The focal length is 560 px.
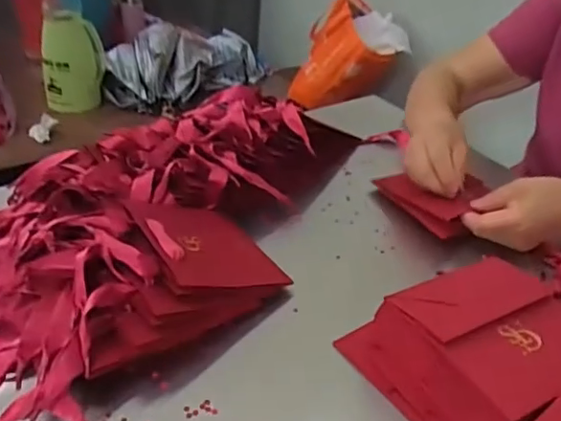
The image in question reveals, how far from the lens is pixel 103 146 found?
2.183ft

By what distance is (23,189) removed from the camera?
1.968 ft

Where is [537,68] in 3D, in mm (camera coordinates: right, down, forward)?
(419, -232, 909)

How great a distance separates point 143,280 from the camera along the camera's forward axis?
49.0 centimetres

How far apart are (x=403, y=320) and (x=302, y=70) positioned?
1206mm

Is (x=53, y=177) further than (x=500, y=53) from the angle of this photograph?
No

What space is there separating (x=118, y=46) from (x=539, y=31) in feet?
3.669

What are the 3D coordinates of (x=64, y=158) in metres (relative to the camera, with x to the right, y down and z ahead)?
(-0.252, -0.061, 0.650)

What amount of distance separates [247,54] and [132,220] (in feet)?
3.953

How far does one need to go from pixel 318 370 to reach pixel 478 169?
1.558 ft

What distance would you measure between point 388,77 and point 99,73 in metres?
0.777

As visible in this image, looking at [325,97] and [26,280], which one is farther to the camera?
[325,97]

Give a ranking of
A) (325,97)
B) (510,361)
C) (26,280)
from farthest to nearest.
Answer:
(325,97)
(26,280)
(510,361)

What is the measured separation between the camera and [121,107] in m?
1.475

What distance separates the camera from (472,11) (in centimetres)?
162.3

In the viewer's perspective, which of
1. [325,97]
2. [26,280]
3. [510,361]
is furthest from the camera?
[325,97]

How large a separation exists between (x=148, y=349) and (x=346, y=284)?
219 mm

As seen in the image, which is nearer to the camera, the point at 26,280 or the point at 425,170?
the point at 26,280

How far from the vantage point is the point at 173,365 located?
489mm

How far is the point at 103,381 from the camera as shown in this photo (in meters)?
0.478

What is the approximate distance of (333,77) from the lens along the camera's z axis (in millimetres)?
1506

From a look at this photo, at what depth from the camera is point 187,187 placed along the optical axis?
0.626 m

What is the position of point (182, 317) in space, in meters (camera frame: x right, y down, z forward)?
(-0.086, 0.094, 0.491)
